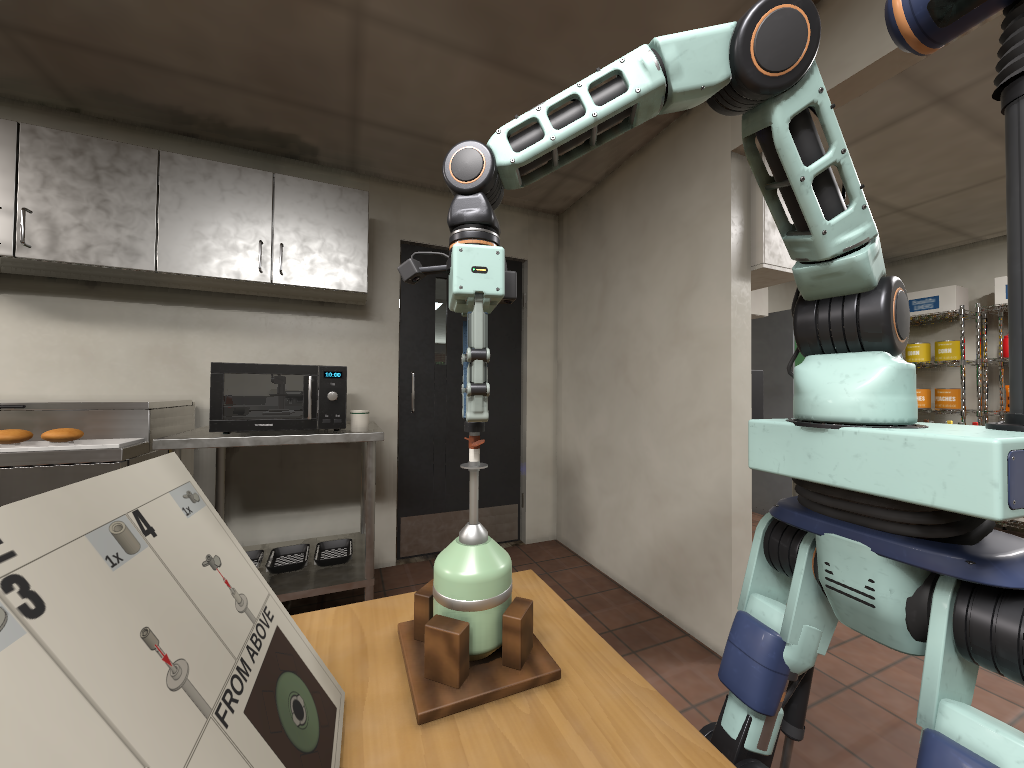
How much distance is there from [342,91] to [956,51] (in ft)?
8.07

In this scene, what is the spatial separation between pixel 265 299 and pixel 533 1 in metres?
1.86

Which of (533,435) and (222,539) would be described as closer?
(222,539)

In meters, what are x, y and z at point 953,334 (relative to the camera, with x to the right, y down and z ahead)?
(3.912, -0.439, 3.428)

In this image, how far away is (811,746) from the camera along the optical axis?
1190 mm

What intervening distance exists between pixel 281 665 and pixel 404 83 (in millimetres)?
2041

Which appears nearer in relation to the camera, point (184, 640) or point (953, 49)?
point (184, 640)

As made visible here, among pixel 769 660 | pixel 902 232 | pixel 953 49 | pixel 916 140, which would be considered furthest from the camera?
pixel 902 232

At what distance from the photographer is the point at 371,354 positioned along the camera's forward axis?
2359 mm

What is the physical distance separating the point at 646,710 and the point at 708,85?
0.67 metres

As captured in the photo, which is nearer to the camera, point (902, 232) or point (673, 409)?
point (673, 409)

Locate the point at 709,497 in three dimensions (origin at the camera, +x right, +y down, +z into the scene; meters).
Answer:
(0.846, 0.486, 1.658)

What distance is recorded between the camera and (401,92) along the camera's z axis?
1.71m

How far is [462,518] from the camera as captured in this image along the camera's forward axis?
8.554 feet

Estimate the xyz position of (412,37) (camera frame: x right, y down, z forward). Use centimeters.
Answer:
(-37.1, -129.1, 144.2)

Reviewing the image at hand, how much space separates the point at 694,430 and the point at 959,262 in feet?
12.33

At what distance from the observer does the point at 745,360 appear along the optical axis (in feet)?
5.27

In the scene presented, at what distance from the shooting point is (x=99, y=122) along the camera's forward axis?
188.3 cm

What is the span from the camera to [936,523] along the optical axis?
46.8 cm

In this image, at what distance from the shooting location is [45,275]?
1781 mm

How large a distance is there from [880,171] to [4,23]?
4.11 m

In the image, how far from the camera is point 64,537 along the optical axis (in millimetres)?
212

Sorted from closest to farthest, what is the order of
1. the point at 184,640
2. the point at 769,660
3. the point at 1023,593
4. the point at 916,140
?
the point at 184,640 → the point at 1023,593 → the point at 769,660 → the point at 916,140
